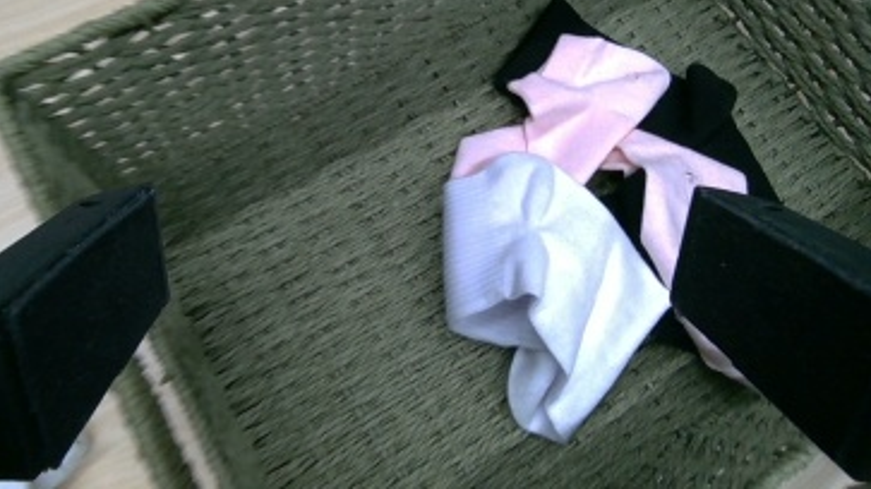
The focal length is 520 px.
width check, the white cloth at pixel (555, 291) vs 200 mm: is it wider Nope.
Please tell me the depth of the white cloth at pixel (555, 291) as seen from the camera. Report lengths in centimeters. Around 22.8 cm.
